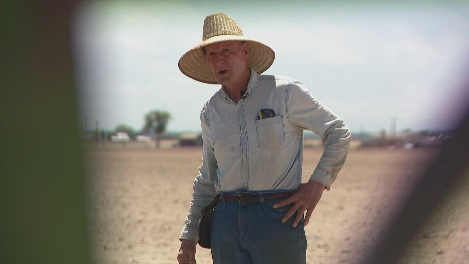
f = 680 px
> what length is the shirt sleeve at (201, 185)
Looks like 0.61 m.
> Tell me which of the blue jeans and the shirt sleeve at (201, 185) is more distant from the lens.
It's the shirt sleeve.
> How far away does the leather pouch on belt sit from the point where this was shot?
About 2.98 m.
